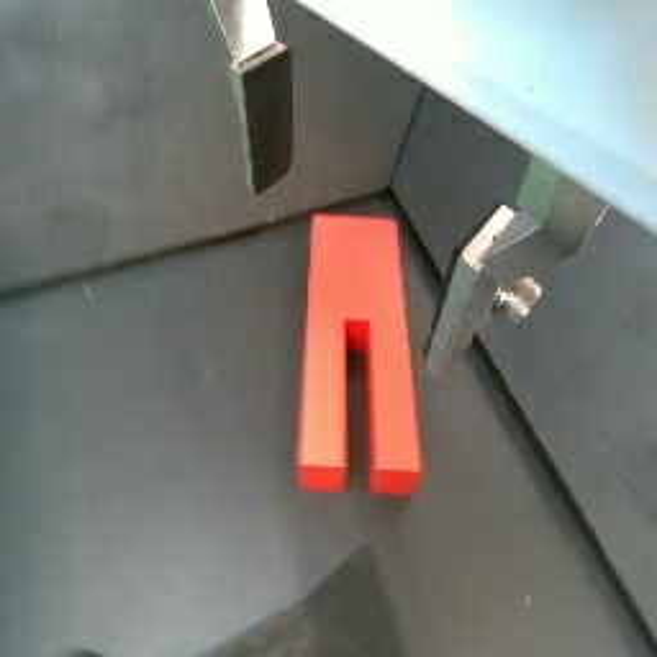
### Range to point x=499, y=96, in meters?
about 0.067 m

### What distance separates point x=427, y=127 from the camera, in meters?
about 0.330 m

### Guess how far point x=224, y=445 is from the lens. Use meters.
about 0.235 m

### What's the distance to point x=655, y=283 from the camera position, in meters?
about 0.211 m

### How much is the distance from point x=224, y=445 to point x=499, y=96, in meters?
about 0.204 m

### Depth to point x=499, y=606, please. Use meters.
about 0.198 m

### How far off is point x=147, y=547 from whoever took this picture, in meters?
about 0.205 m

